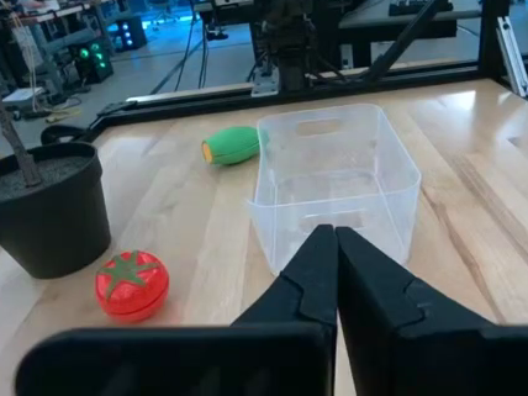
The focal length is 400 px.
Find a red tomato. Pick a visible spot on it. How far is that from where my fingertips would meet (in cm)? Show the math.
Where the fingertips would meet: at (338, 247), depth ≈ 11.0 cm
Red tomato: at (132, 278), depth ≈ 30.5 cm
Forward = object depth − fingertip depth = 30.5 − 11.0 = 19.5 cm
Right of the fingertips ≈ -14.0 cm
Down from the fingertips ≈ 5.8 cm
Total distance = √(forward² + right² + down²) = √(19.5² + (-14.0)² + 5.8²) = 24.7 cm
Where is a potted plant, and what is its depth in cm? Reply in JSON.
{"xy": [31, 196], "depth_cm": 32.4}
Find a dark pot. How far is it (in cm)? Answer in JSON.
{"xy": [47, 225], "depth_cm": 34.4}
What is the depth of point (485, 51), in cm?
71.9
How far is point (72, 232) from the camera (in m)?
0.364
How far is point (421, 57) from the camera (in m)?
0.886
